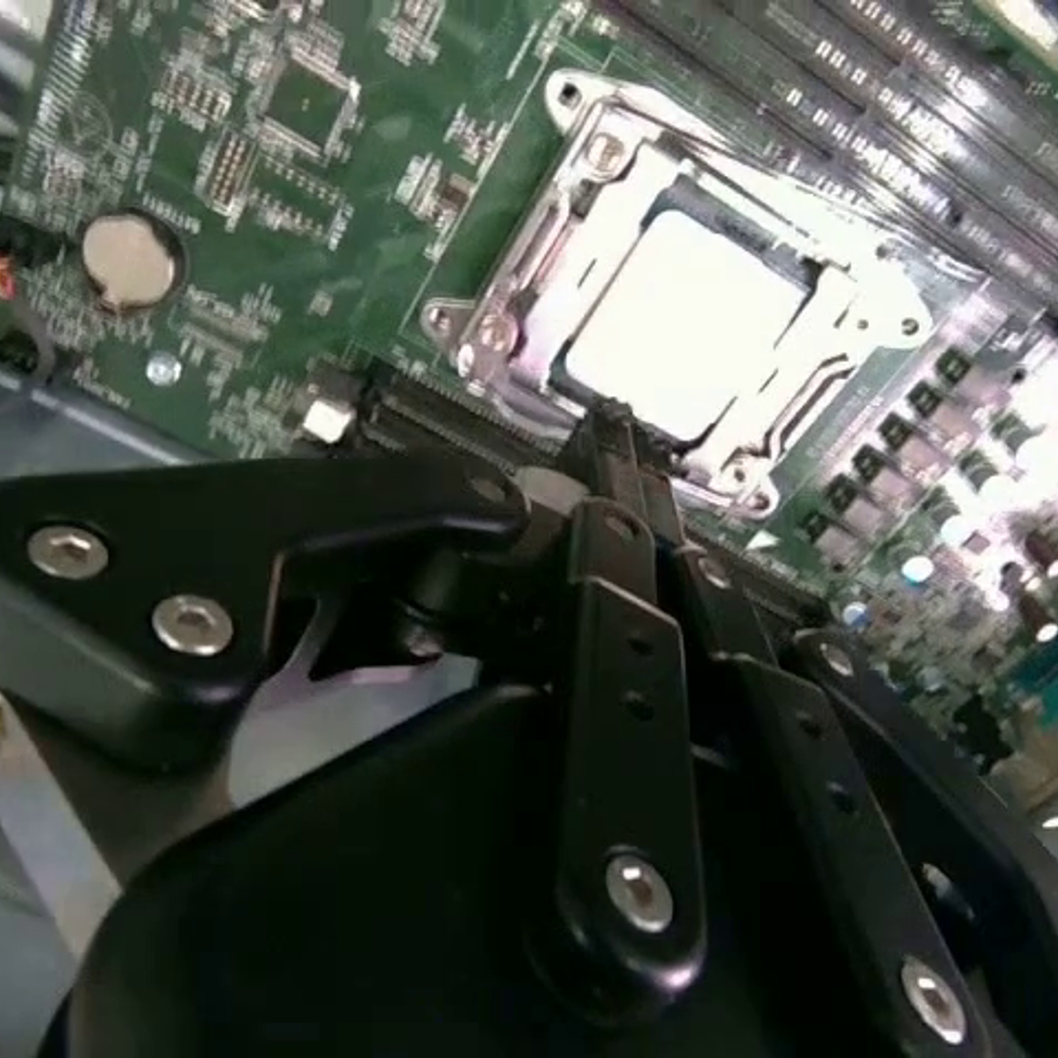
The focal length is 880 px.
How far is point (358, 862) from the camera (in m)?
0.063
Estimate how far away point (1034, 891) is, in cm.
8.7
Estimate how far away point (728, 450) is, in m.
0.214
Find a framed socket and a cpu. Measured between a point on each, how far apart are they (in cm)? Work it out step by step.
Framed socket: pixel (505, 331), depth ≈ 19.9 cm
Cpu: pixel (693, 320), depth ≈ 19.6 cm
Gap across the image ≈ 4.2 cm
Depth gap = 19.9 − 19.6 = 0.3 cm
Straight-line distance = √(gap across the image² + depth gap²) = √(4.2² + 0.3²) = 4.2 cm
